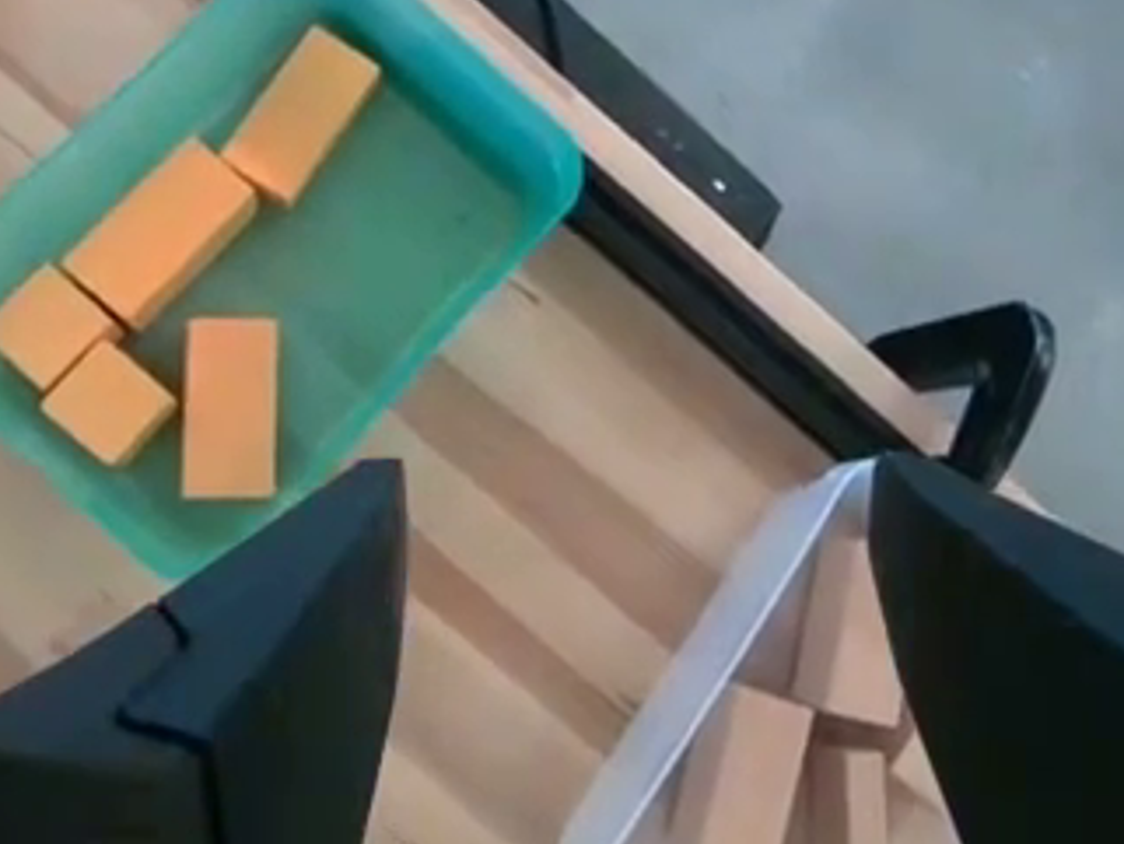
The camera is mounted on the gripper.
In pixel coordinates, is x of the orange bar block at <229, 432> minus x of the plain wood block at <744, 761> negative or positive?
Answer: negative
Is the plain wood block at <744, 761> closer to the image's right edge than to its left edge?
Answer: yes
Splitting the photo down the middle, which half would be wrong to throw away if the orange bar block at <229, 432> is needed, right or left?
Answer: left
